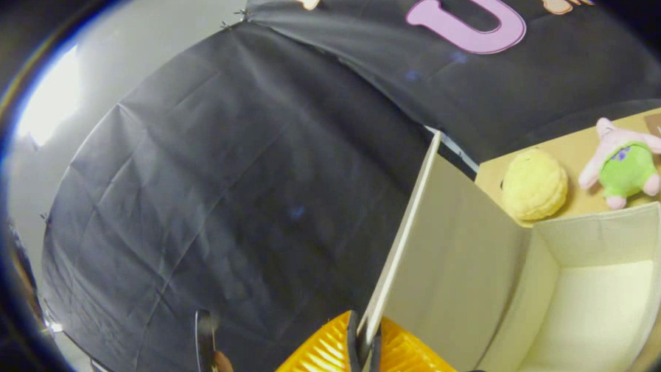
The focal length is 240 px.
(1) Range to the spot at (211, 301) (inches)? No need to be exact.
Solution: Approximately 20 inches
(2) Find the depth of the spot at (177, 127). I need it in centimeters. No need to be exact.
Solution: Approximately 64 centimeters
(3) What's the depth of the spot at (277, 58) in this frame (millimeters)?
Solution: Approximately 800 millimeters
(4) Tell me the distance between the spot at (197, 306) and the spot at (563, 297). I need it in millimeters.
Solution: Approximately 805 millimeters
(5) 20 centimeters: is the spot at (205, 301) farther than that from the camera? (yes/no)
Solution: Yes
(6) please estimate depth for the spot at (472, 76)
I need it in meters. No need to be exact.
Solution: Approximately 0.60 meters
